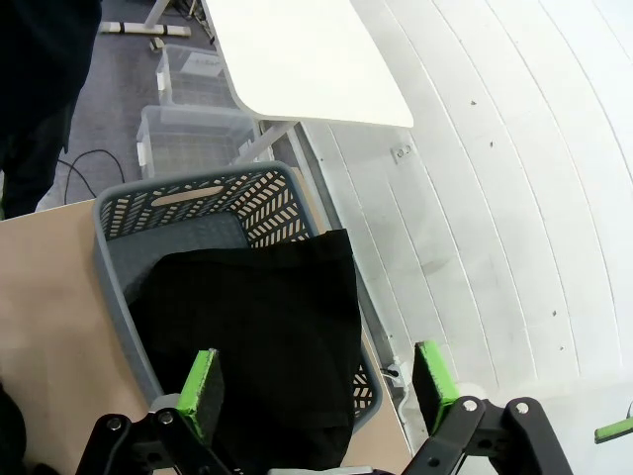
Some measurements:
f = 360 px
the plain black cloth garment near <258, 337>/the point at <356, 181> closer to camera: The plain black cloth garment near <258, 337>.
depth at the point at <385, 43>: 144.5 cm.
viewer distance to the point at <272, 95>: 60.4 cm.
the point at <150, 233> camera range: 39.1 cm.
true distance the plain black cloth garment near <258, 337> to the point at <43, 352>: 23.2 cm.
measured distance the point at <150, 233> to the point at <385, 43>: 147.4 cm.
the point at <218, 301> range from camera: 30.3 cm.
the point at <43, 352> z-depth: 27.4 cm.
